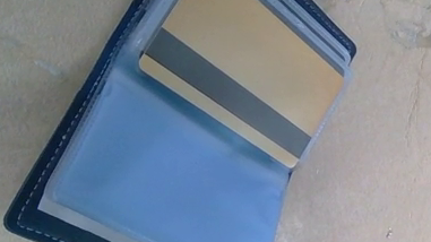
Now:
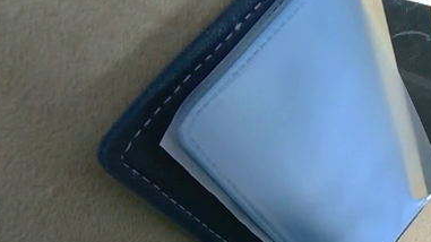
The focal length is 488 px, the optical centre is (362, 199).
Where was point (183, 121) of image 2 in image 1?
[45, 195]
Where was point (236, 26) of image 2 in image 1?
[64, 137]
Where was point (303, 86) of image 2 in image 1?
[120, 157]
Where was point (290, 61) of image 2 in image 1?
[104, 146]
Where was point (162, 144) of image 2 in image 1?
[38, 209]
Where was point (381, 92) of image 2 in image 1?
[185, 144]
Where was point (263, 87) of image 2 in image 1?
[91, 164]
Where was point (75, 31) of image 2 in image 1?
out of view
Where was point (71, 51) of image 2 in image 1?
out of view
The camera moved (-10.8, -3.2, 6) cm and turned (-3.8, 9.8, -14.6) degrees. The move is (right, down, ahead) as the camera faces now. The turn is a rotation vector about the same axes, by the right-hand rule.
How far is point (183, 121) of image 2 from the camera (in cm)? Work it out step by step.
Match in image 1: (45, 195)
Lens distortion: too large to triangulate
Depth ~ 9.9 cm
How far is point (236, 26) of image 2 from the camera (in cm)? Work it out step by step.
Match in image 1: (64, 137)
Lens distortion: small
Corrected for the turn = (64, 137) rotated by (3.8, -9.8, 14.6) degrees = (-36, -2)
Shift in x = -36 - 236 = -272 px
Pixels from centre = -36 - 362 = -398 px
Depth = (focal length * move right - pixels from centre * move ahead) / shift = (488 * (-10.8) - (-398) * 6) / (-272) = (-5270.4 - (-2388)) / (-272) = -2882.4 / (-272) = 10.6 cm
